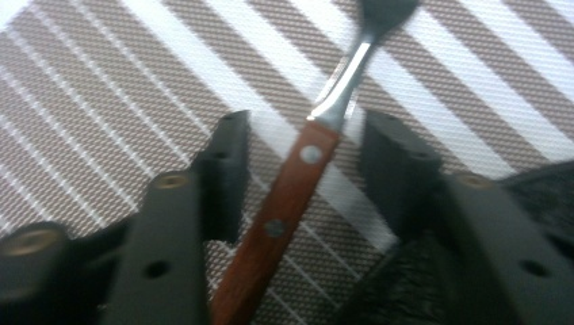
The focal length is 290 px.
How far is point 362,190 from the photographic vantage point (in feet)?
0.352

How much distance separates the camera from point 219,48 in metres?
0.111

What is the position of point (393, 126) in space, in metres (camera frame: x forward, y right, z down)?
(0.088, 0.032, -0.011)

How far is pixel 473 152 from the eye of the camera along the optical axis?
0.109 meters

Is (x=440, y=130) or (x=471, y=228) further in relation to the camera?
(x=440, y=130)

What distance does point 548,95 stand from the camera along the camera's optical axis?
4.34 inches

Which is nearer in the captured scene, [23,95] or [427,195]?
[427,195]

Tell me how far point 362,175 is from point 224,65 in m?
0.065

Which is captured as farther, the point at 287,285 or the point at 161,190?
the point at 287,285

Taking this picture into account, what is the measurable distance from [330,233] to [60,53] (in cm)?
12.2

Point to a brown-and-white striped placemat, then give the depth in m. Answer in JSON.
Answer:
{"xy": [102, 102], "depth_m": 0.110}

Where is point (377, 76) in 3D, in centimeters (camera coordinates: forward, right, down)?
(11.0, 3.4, -3.2)

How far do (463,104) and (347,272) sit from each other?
0.249ft

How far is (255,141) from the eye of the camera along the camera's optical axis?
109 mm

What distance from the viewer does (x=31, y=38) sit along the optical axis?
0.111m

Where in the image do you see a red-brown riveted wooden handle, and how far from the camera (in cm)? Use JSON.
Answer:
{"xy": [284, 203], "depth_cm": 9.2}

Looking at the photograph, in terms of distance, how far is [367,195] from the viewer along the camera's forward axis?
10.7 cm

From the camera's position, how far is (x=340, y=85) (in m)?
0.110
